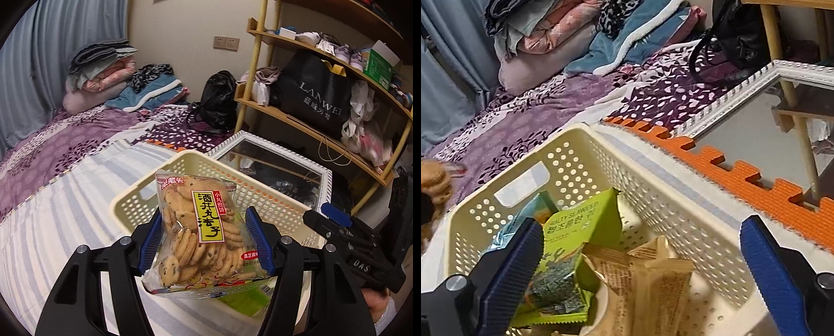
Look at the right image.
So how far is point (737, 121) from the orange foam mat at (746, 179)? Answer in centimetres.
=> 14.9 centimetres.
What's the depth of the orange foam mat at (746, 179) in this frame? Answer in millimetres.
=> 310 millimetres.
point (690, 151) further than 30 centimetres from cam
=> Yes.
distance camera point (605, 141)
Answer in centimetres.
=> 27.6 centimetres.
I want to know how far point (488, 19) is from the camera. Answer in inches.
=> 44.8 inches.
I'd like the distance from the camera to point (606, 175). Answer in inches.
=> 13.7 inches.
